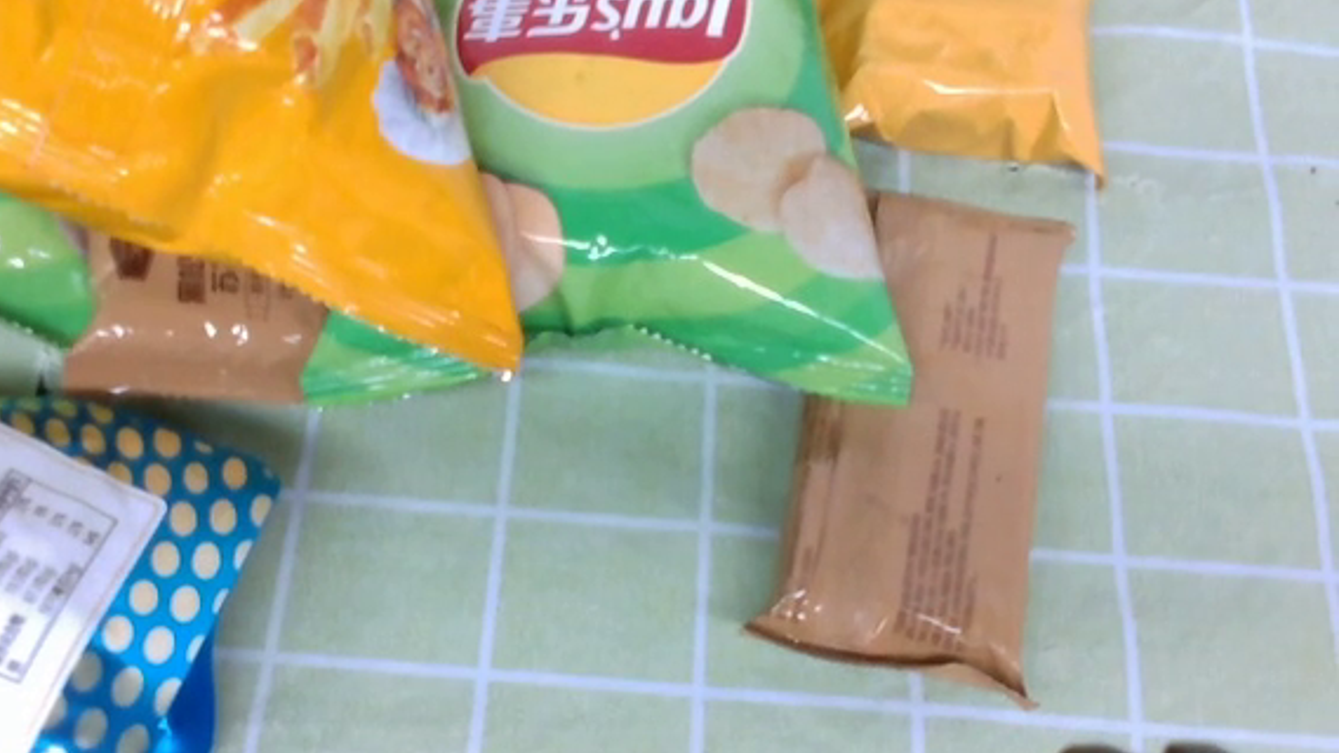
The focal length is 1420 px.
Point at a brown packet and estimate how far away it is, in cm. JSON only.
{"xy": [918, 450], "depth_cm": 32.7}
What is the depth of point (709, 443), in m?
0.346
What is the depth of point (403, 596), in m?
0.327
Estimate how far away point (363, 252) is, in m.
0.286
